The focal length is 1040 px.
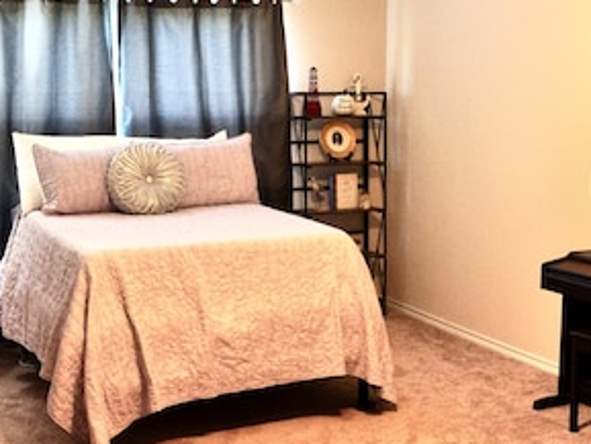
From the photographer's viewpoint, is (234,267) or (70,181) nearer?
(234,267)

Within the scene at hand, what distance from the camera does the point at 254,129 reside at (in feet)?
19.3

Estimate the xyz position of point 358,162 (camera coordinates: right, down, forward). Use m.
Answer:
(0.39, -0.36, 6.29)

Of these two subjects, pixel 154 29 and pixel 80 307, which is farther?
pixel 154 29

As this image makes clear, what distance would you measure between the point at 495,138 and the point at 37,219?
2.29m

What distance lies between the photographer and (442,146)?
18.9 ft

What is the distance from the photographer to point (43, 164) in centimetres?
498

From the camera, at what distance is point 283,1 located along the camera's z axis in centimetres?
592

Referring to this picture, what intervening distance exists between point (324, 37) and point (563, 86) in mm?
1753

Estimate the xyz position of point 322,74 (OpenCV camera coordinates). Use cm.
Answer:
(16, -87, 614)

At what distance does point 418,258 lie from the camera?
240 inches

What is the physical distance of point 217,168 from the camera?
5227 mm

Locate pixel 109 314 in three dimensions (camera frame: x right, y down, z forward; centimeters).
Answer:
(-69, 34, 394)

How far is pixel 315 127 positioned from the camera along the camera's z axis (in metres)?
6.16

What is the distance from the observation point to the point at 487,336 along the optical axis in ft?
17.9

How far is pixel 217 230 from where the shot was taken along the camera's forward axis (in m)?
4.40

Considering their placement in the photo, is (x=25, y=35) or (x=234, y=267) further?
(x=25, y=35)

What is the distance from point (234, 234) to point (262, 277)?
0.24 meters

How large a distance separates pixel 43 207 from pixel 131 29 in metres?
1.16

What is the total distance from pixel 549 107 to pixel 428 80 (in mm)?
1096

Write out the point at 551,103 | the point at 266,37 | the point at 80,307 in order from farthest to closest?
the point at 266,37 → the point at 551,103 → the point at 80,307

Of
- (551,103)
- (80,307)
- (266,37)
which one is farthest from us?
(266,37)

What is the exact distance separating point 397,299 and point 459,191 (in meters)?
0.99
